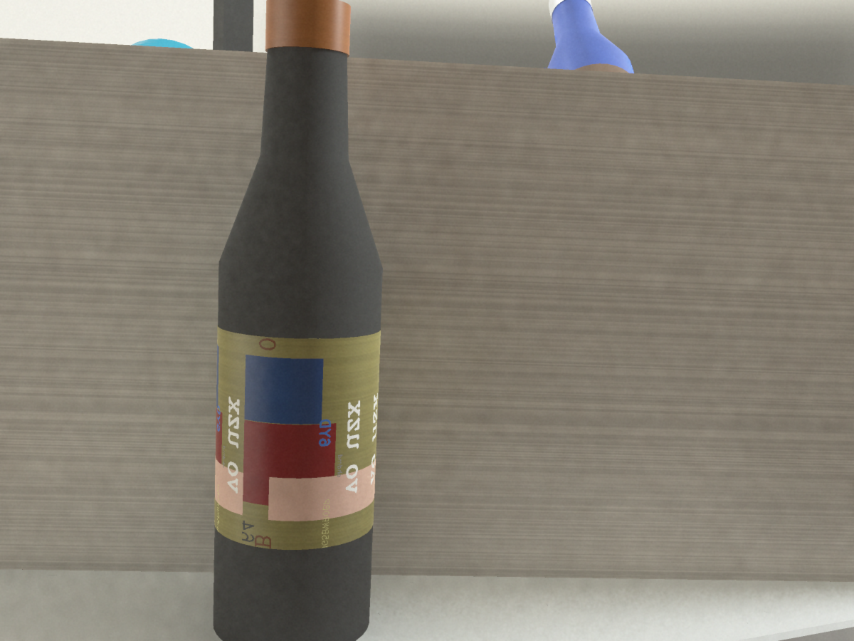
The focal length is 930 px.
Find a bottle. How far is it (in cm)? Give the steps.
Pixel: (298, 357)
Endpoints: (218, 319), (380, 322)
Size in the image = √((380 − 218)² + (322 − 319)²) = 162 px
Real size ≈ 5.8 cm
Distance = focal length × real size / size in the image = 930 × 5.8 / 162 = 33.3 cm
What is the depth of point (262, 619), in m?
0.330
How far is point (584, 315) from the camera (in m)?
0.399
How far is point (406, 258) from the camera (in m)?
0.390
